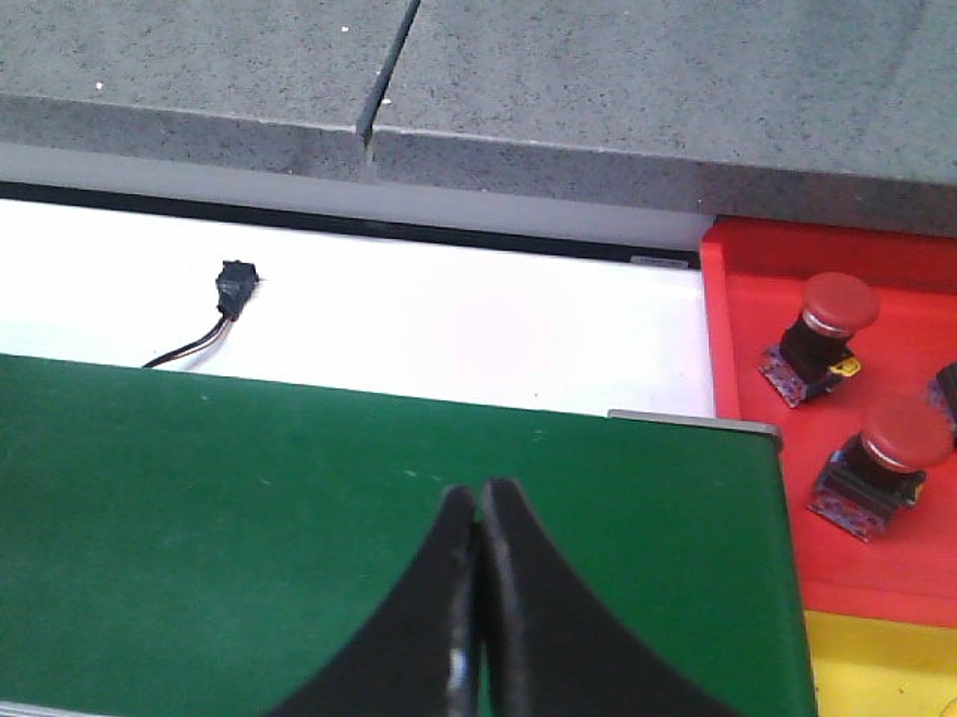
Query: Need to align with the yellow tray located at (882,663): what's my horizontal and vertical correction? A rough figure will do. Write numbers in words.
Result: Right: eighteen centimetres, down: eighteen centimetres
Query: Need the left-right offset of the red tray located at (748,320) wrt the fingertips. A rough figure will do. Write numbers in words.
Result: Right: seventeen centimetres
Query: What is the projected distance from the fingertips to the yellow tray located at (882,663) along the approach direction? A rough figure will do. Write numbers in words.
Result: Sixteen centimetres
